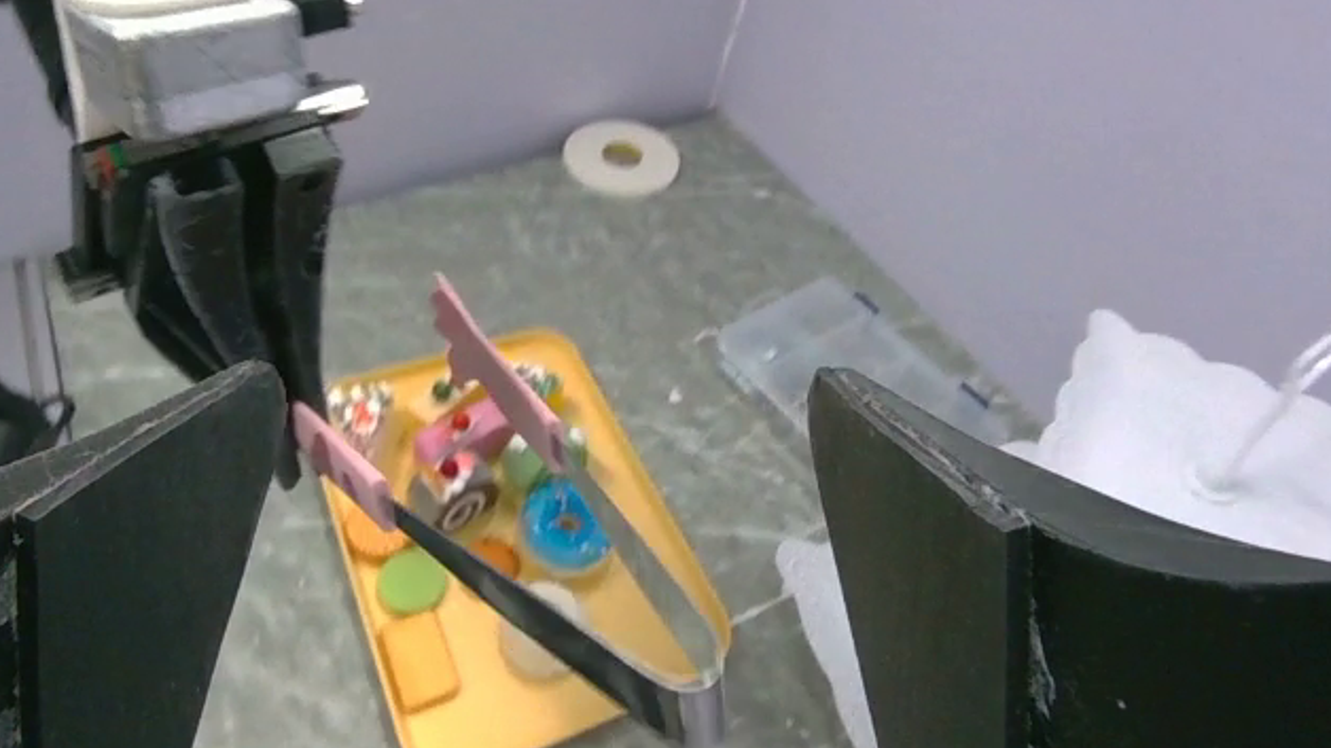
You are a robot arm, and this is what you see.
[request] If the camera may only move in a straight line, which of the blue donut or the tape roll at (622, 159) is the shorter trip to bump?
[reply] The blue donut
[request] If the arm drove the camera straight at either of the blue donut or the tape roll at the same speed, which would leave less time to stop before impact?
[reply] The blue donut
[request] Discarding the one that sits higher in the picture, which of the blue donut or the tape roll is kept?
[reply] The blue donut
